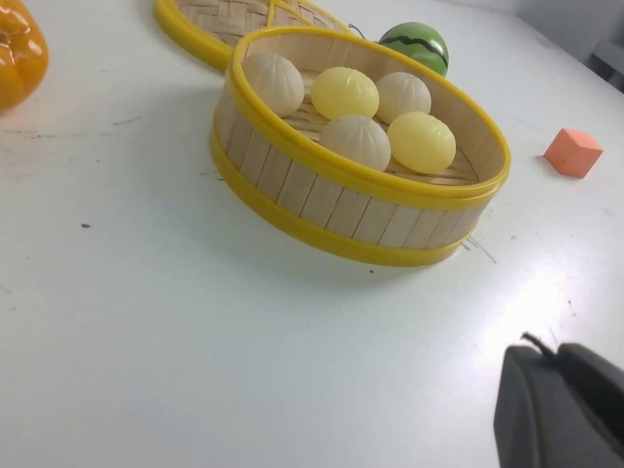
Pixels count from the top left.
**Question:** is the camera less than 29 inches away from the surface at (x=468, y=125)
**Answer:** yes

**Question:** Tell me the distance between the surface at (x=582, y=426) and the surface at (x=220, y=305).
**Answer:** 9.8 inches

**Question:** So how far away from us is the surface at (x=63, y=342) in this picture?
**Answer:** 10.7 inches

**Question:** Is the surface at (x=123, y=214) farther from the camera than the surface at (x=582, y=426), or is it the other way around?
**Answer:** the surface at (x=123, y=214)

